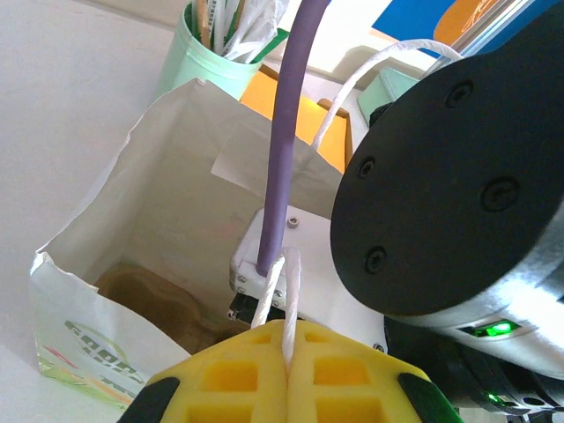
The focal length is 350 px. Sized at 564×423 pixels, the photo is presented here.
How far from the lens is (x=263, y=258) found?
4.92 inches

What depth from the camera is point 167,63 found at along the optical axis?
41.2cm

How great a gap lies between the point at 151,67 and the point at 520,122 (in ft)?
1.872

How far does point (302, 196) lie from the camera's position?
0.666 feet

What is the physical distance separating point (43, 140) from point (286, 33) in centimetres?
29.3

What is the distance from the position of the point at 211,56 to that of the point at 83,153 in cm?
18.8

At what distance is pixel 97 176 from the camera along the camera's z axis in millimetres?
397

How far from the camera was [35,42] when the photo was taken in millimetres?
445

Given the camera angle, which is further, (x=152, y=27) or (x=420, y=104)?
(x=152, y=27)

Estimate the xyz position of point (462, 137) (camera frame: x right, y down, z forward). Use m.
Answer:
(0.035, -0.014, 0.066)

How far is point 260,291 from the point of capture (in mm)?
136

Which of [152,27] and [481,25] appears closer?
[152,27]

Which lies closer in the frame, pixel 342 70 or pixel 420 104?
pixel 420 104

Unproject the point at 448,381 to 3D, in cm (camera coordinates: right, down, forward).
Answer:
(6.3, 6.4, 13.0)

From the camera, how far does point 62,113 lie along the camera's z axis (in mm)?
414

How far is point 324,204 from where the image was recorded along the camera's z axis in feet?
0.666

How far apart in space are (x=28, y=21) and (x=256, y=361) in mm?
581

